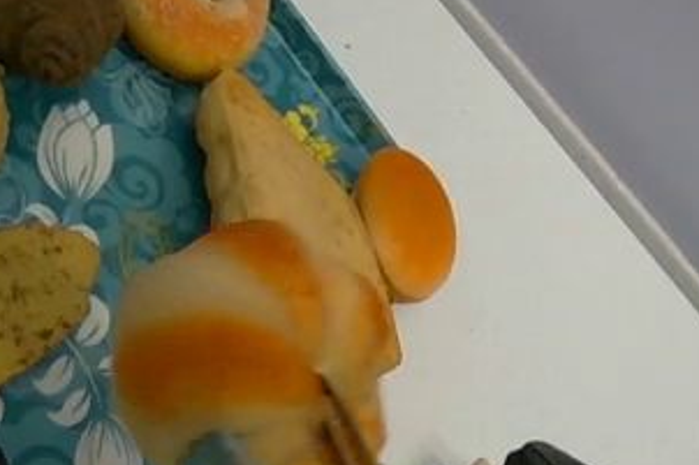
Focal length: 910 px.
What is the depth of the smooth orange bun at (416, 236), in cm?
46.1
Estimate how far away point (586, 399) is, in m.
0.547
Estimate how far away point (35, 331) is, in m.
0.353
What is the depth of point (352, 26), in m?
0.515
